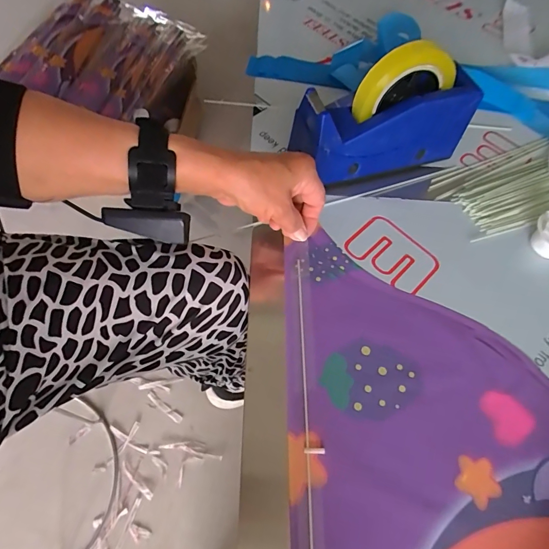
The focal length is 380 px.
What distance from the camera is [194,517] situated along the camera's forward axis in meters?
0.680

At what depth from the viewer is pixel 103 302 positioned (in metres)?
0.327

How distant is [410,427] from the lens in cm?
33.8

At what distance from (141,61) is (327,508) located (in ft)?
3.061

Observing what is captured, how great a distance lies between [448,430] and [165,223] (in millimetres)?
306

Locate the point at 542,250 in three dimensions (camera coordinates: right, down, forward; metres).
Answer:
(0.301, -0.027, 0.432)

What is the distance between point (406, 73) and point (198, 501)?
0.734 metres

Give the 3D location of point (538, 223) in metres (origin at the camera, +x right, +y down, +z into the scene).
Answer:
(0.291, -0.056, 0.423)

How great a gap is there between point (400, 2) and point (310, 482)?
0.884 meters

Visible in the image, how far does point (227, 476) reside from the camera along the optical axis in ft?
2.331

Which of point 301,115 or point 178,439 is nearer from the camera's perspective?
point 301,115

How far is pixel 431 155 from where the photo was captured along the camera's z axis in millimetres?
477

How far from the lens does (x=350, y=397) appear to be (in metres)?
0.348

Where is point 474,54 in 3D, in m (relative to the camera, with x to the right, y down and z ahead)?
(0.377, -0.415, 0.725)

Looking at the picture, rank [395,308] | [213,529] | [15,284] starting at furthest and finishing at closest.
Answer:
[213,529] → [395,308] → [15,284]

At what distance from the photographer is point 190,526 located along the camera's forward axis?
26.51 inches

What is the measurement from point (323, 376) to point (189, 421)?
0.491 meters

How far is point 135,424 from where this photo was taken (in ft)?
2.425

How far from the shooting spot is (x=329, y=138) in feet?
1.318

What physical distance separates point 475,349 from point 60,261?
391mm

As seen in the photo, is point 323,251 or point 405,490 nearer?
point 405,490

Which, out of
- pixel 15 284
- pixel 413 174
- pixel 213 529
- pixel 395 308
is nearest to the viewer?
pixel 15 284

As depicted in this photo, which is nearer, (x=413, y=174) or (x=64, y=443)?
(x=413, y=174)
